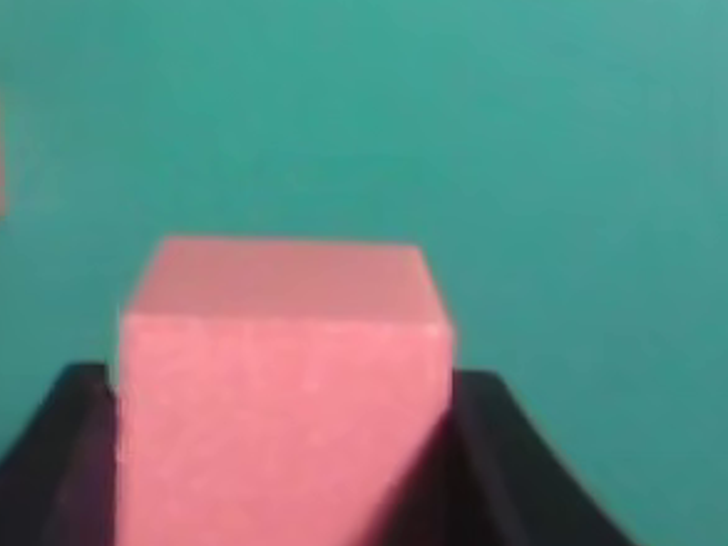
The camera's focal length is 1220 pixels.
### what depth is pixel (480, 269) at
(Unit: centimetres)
It's about 27.2 cm away.

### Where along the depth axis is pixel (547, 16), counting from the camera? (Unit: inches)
About 10.2 in.

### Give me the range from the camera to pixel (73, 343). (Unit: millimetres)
278 mm from the camera.

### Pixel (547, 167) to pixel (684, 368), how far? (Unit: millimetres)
I'd say 52 mm.

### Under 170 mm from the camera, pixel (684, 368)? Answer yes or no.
No

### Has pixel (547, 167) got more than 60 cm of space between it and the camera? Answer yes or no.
No

